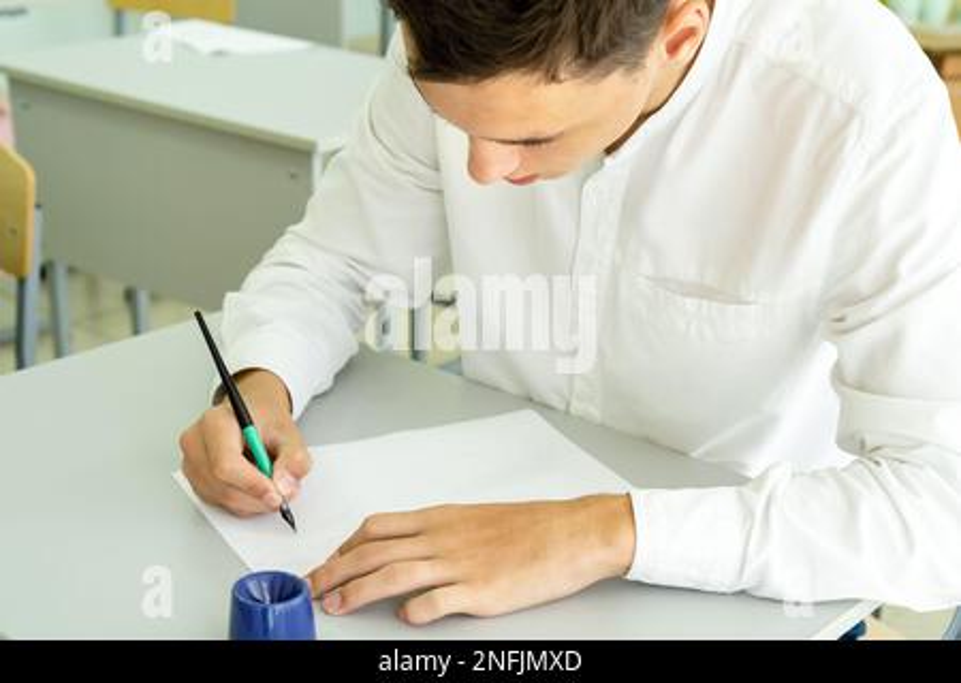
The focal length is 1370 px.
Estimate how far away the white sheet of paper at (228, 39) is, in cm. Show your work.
Endpoints: (164, 26), (305, 49)
True size ≈ 31.9 cm
Size in the image = √((305 - 164)² + (49 - 26)²) = 143 px
Depth = focal length × true size / size in the image = 1370 × 31.9 / 143 = 305.6 cm
